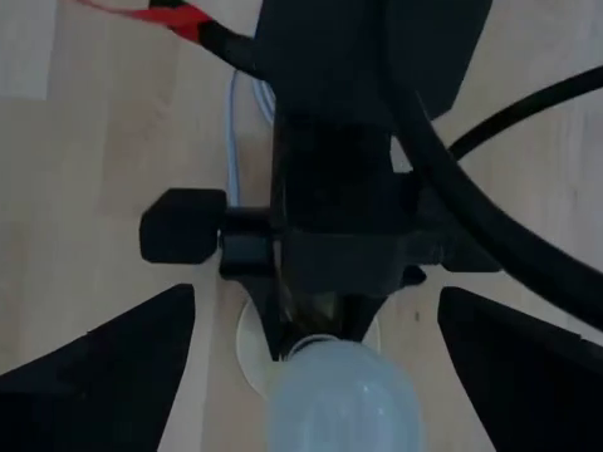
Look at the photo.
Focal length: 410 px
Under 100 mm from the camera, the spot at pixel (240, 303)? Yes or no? No
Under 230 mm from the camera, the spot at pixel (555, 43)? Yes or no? No
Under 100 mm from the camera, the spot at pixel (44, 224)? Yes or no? No
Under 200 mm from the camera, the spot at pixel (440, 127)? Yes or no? No
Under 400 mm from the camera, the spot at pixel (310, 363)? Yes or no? Yes
